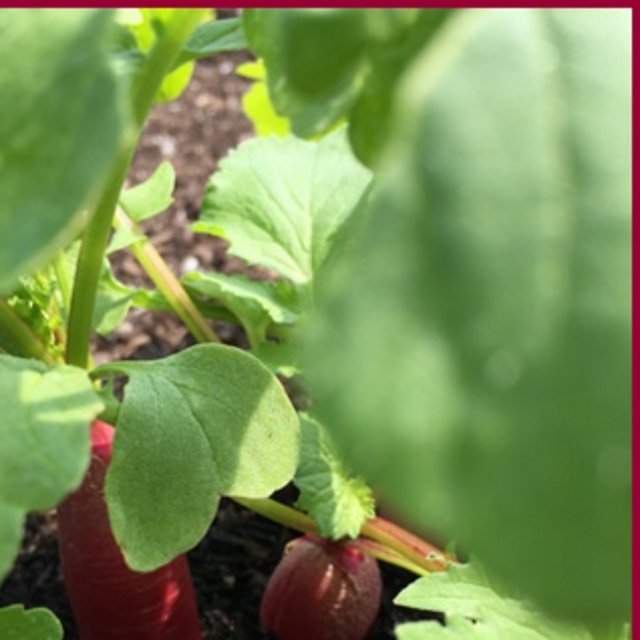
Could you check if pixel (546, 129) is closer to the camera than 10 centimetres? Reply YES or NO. NO
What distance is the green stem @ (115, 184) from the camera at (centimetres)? 30.4 centimetres from the camera.
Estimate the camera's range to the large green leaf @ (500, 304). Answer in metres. Its depth is about 0.224 metres.
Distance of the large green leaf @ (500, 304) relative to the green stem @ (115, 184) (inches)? Straight line: 4.0 inches.
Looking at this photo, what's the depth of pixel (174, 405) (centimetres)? Roughly 31.1 centimetres from the viewpoint.
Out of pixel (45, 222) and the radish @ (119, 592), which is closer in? Looks like pixel (45, 222).
